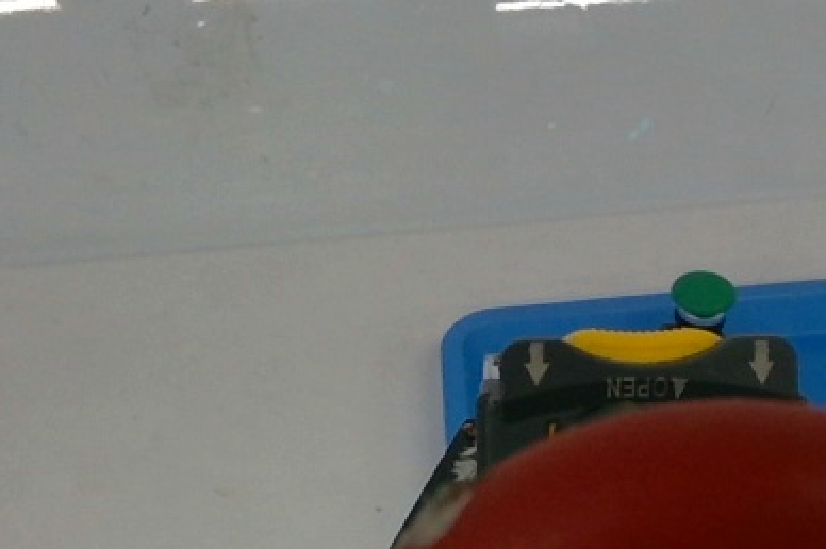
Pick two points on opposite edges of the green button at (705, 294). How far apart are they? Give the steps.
Physical size ~ 3.8 cm
Opposite edges: (671, 294), (735, 294)
Size in pixels = 735 - 671 = 64 px
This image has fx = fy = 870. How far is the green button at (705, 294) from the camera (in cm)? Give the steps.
Depth = focal length * physical size / size in pixels = 870 * 3.8 / 64 = 51.7 cm
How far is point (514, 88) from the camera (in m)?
0.69
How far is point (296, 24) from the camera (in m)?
0.65
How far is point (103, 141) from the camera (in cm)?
65.8
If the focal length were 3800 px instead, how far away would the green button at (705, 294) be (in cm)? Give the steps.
Depth = focal length * physical size / size in pixels = 3800 * 3.8 / 64 = 225.6 cm
